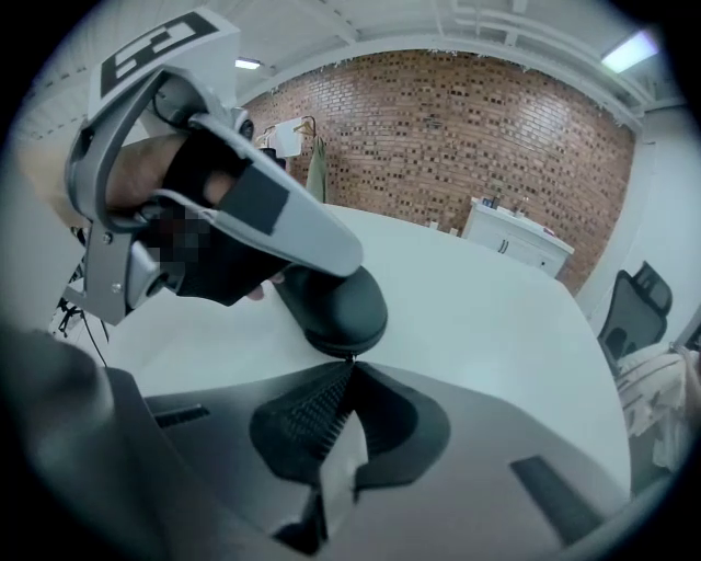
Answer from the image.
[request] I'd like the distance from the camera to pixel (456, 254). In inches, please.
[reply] 11.8
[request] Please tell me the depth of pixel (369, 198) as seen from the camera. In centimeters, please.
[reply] 203.0
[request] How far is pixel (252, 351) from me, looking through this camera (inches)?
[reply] 5.0
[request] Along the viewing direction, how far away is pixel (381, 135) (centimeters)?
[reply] 153.3
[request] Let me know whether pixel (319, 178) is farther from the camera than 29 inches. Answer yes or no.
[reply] yes
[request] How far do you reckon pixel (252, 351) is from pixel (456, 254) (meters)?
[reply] 0.361
